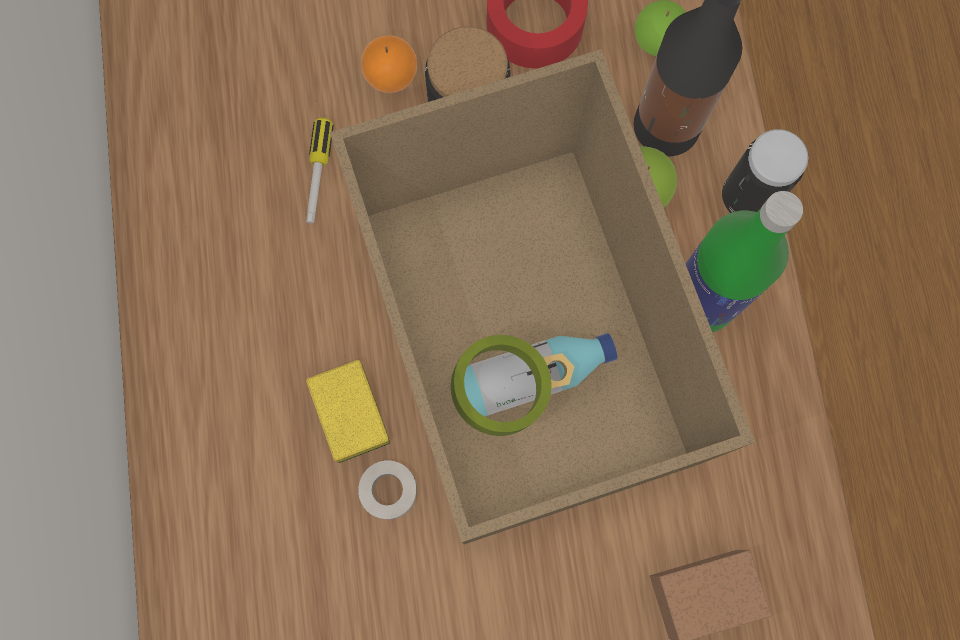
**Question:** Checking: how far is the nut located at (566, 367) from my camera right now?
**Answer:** 40.2 in

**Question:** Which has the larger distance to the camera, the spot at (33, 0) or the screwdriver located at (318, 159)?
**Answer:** The screwdriver located at (318, 159)

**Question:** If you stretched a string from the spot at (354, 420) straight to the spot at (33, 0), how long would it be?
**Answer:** 20.1 in

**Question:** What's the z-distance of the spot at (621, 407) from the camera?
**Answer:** 42.7 in

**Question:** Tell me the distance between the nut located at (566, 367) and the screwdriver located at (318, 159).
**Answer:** 14.3 in

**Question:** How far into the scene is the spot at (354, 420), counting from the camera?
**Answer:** 41.5 in

